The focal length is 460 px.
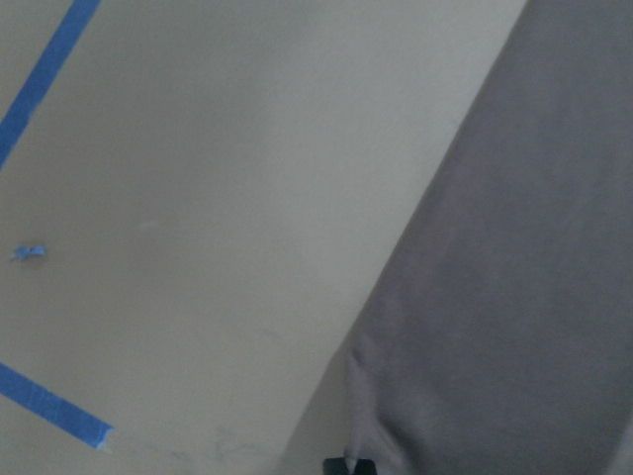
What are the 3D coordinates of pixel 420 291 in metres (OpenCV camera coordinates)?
(0.040, 0.020, 0.176)

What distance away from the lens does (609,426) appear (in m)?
0.172

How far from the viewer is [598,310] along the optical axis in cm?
17.5

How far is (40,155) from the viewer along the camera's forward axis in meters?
0.182

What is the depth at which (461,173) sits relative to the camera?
0.588ft

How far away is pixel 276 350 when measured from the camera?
175mm

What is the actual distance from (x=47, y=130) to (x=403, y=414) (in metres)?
0.177

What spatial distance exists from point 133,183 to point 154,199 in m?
0.011

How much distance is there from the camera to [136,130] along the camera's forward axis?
18.2 cm

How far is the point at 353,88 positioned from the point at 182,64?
6.9 cm

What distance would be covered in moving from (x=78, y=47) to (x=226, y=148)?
2.90 inches

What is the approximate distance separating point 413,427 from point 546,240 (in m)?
0.087

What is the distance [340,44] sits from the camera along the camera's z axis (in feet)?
0.602

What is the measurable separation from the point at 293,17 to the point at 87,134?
0.309 ft

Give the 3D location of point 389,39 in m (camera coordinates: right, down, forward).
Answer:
(0.029, -0.080, 0.183)

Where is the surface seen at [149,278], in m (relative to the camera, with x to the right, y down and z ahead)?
(-0.065, 0.015, 0.178)

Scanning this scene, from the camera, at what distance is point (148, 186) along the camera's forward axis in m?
0.181

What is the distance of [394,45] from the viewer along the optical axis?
0.600ft
